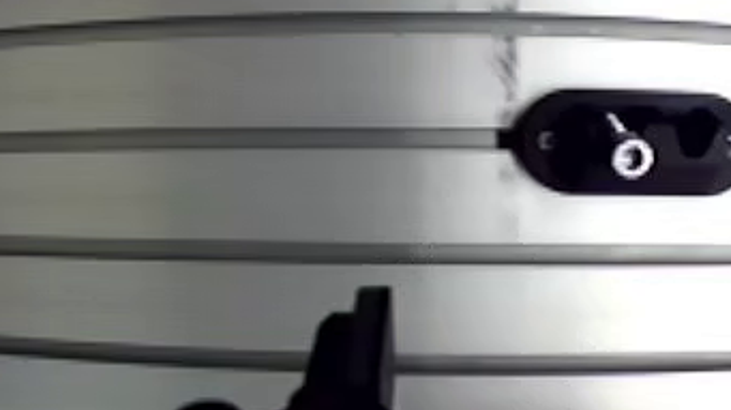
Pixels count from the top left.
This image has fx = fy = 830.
Q: I'd like the distance from the camera to the table at pixel (76,286). No need to be exact. Spell it out.
A: Fifteen inches.
Q: For the log: distance between point (704,353) and the table at pixel (76,286)? No need to be exact. Spell it out.
A: Twelve inches.
Q: Let me check the distance from point (560,235) to point (39,95). No need to be exact. Spell it out.
A: Ten inches.
Q: For this image, determine the depth of point (39,95). No need to be exact. Spell it out.
A: Fourteen inches.
